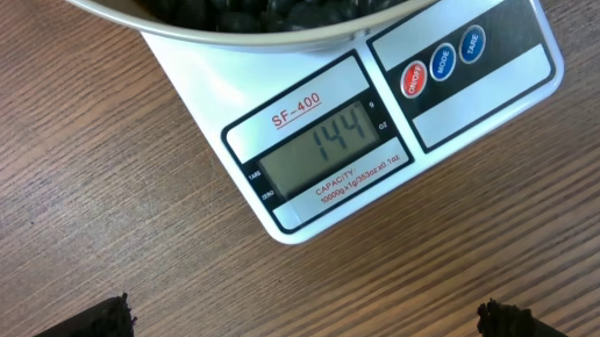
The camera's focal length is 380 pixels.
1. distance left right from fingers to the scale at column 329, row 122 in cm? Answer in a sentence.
I'd say 0.6 centimeters right.
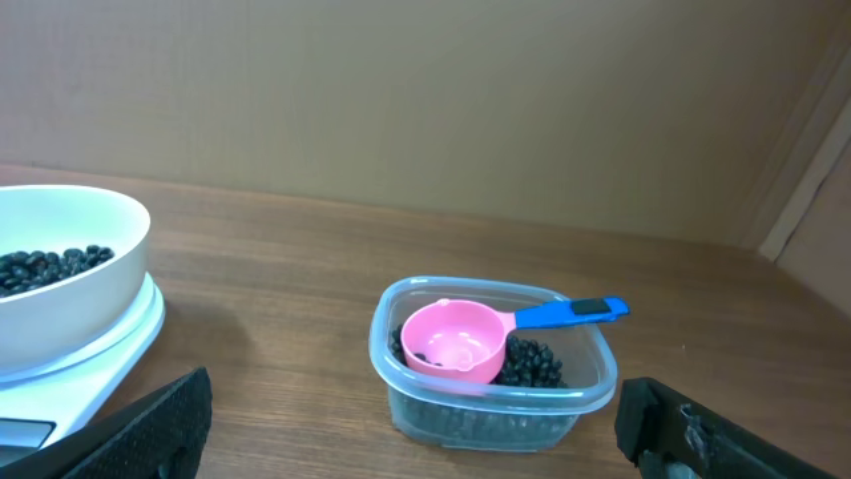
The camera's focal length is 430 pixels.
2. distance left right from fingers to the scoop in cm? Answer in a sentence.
I'd say 2.5 centimeters right.
